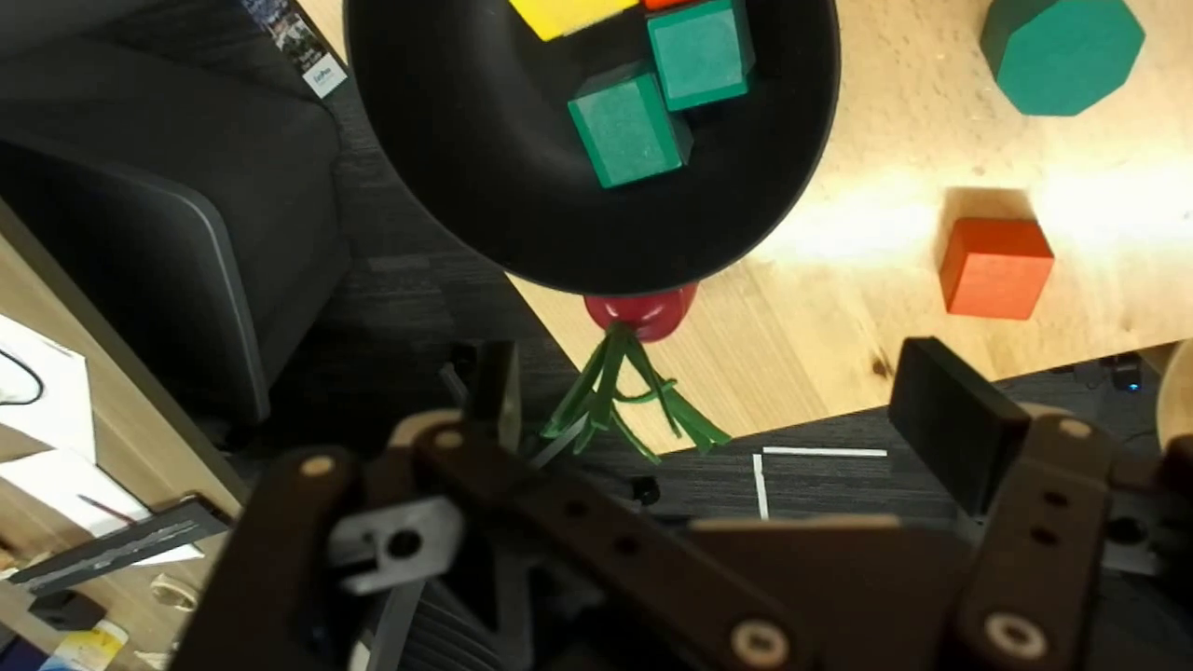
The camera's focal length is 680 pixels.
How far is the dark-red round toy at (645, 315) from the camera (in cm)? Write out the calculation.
True size ≈ 4.4 cm
Endpoints: (595, 322), (687, 311)
Apparent size = √((687 − 595)² + (322 − 311)²) = 93 px
Distance from the camera = focal length × true size / apparent size = 680 × 4.4 / 93 = 32.2 cm
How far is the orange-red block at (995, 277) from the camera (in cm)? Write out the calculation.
True size ≈ 4.3 cm
Endpoints: (993, 319), (1000, 218)
Apparent size = √((1000 − 993)² + (319 − 218)²) = 101 px
Distance from the camera = focal length × true size / apparent size = 680 × 4.3 / 101 = 29.0 cm
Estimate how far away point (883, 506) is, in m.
1.733
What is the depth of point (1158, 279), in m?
0.292
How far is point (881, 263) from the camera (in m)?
0.321
